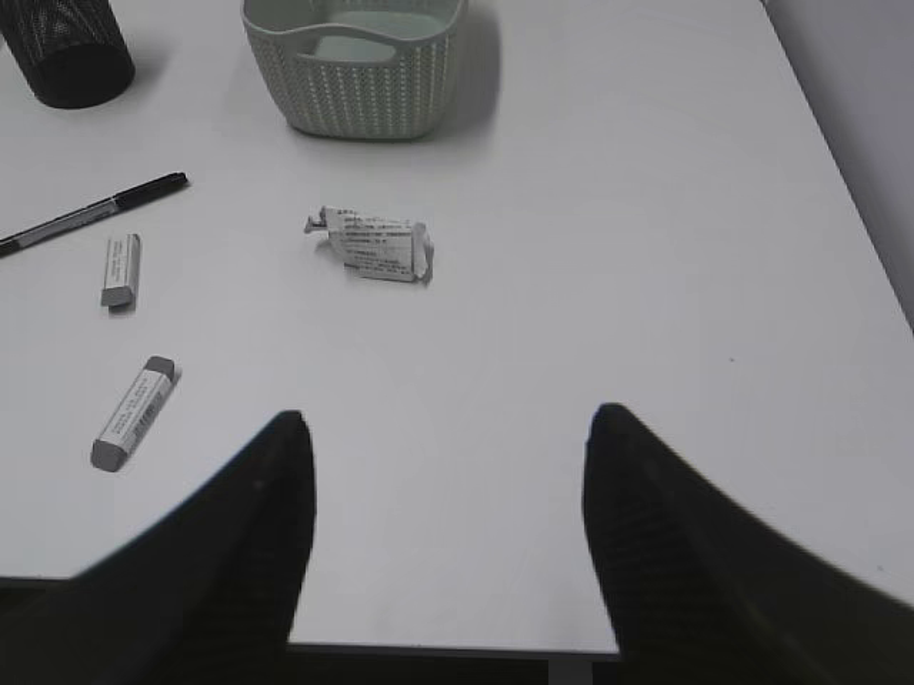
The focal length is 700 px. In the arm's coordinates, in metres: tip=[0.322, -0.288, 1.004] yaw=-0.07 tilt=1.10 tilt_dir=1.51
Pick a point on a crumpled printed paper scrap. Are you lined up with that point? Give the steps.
Crumpled printed paper scrap: pixel (370, 244)
Spot straight below the gripper: below the image
Error right in the image ≈ -0.048 m
Error up in the image ≈ 0.244 m
Image right, in the arm's axes = (cos(yaw), sin(yaw)) = (cos(-0.07), sin(-0.07)) = (0.998, -0.070)
Image up, in the arm's axes = (-sin(yaw), cos(yaw)) = (0.070, 0.998)
Move = error right × image right + error up × image up = -0.048 × (0.998, -0.070) + 0.244 × (0.070, 0.998) = (-0.031, 0.247) m
Target = tip + move = (0.322, -0.288) + (-0.031, 0.247) = (0.291, -0.041) m
Length of the move = √((-0.031)² + 0.247²) = 0.249 m
Lined up (within 0.02 m)? 0.249 ≥ 0.02, so no
